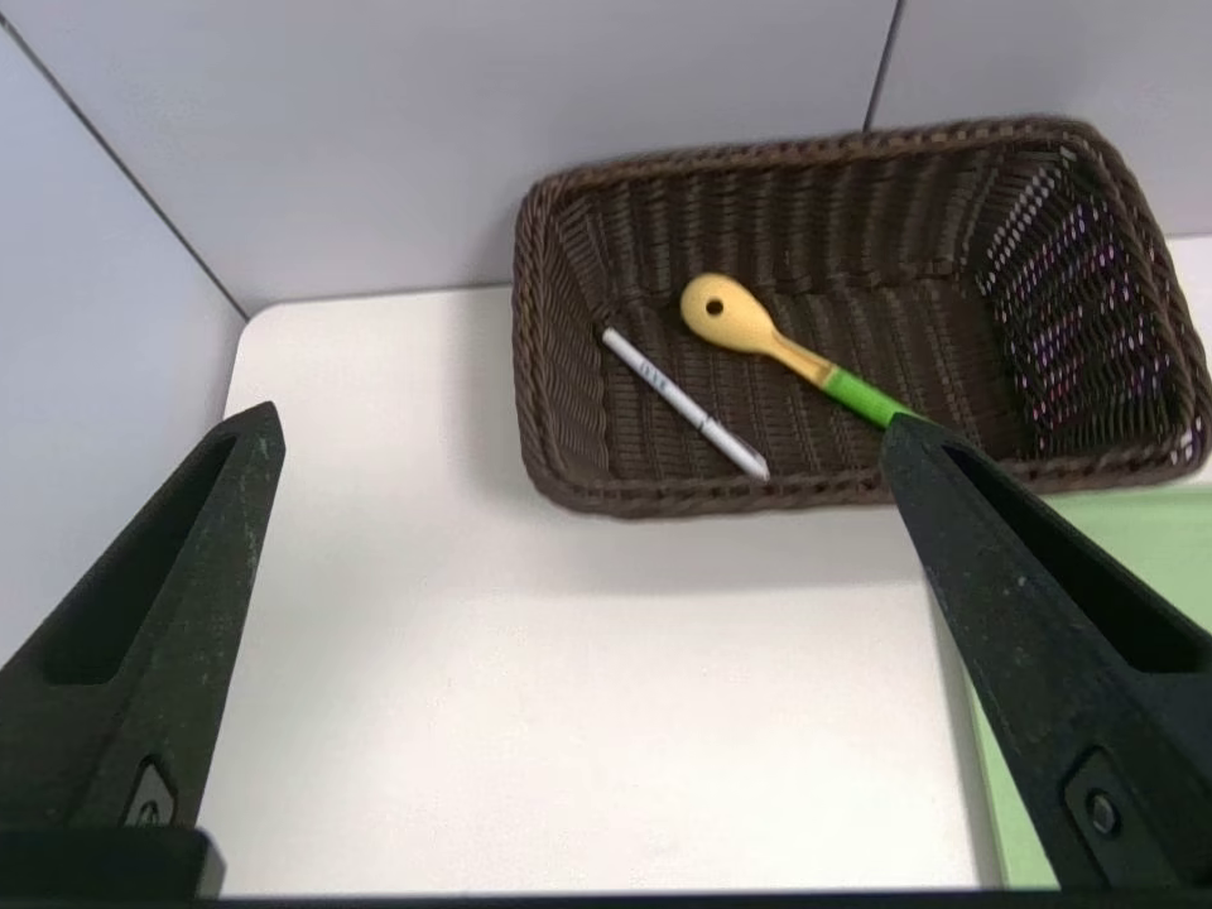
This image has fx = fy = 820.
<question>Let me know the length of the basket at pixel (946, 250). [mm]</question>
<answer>302 mm</answer>
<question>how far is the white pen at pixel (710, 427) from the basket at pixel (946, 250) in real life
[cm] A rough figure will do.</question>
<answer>17 cm</answer>
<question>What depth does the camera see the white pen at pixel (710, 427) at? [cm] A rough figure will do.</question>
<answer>46 cm</answer>
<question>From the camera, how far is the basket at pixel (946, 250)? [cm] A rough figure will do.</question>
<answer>47 cm</answer>
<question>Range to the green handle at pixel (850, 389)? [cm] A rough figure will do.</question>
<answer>45 cm</answer>
